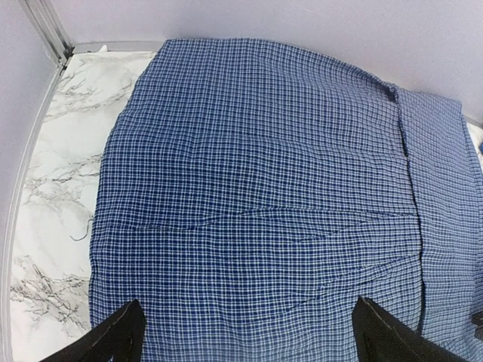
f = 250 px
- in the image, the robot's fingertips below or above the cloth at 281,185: below
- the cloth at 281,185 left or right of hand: right
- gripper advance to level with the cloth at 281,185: 7.9 inches
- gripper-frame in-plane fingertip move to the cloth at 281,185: right by 1.5 inches, down by 1.3 inches
